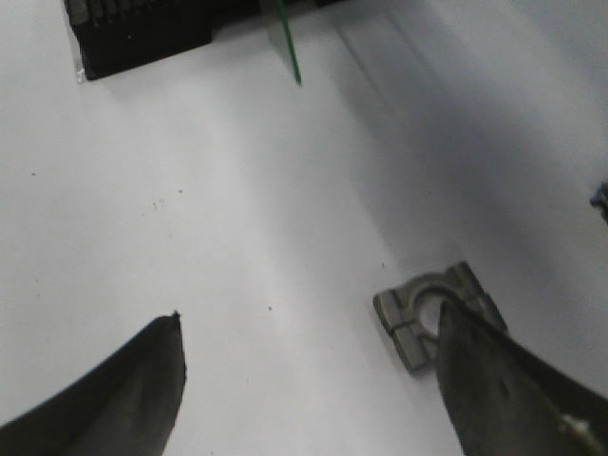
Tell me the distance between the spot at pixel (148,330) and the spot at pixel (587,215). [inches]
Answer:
10.0 inches.
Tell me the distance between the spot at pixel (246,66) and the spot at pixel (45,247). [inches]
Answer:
6.9 inches.
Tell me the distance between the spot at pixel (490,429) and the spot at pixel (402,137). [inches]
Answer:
9.1 inches.
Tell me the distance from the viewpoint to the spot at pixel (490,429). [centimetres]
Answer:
8.9 centimetres.
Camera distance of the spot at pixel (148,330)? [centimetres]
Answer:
10.3 centimetres.
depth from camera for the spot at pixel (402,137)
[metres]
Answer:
0.298 metres.
